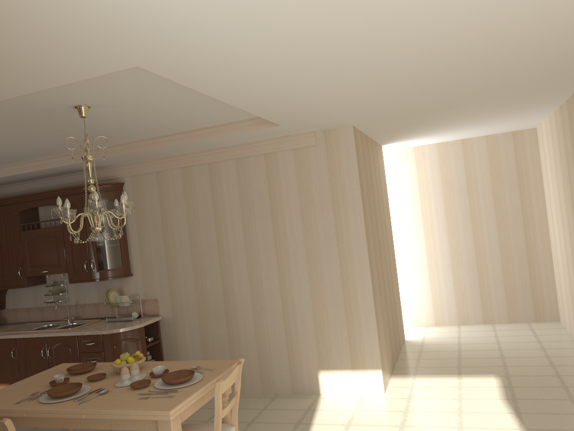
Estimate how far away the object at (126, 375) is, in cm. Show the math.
Edge pixels: (122, 367), (124, 382)
Actual size: about 10.1 cm
Size in pixels = sqrt((124 - 122)^2 + (382 - 367)^2) = 15 px
Focal length: about 500 px
Depth = focal length * actual size / size in pixels = 500 * 10.1 / 15 = 336.7 cm
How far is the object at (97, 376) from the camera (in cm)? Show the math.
Edge pixels: (87, 379), (106, 375)
Actual size: about 13.4 cm
Size in pixels = sqrt((106 - 87)^2 + (379 - 375)^2) = 19 px
Depth = focal length * actual size / size in pixels = 500 * 13.4 / 19 = 352.6 cm
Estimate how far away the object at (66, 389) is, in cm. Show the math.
Edge pixels: (46, 392), (81, 387)
Actual size: about 22.2 cm
Size in pixels = sqrt((81 - 46)^2 + (392 - 387)^2) = 35 px
Depth = focal length * actual size / size in pixels = 500 * 22.2 / 35 = 317.1 cm
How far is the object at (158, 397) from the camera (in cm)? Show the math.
Edge pixels: (138, 398), (174, 395)
Actual size: about 20.6 cm
Size in pixels = sqrt((174 - 138)^2 + (398 - 395)^2) = 36 px
Depth = focal length * actual size / size in pixels = 500 * 20.6 / 36 = 286.1 cm
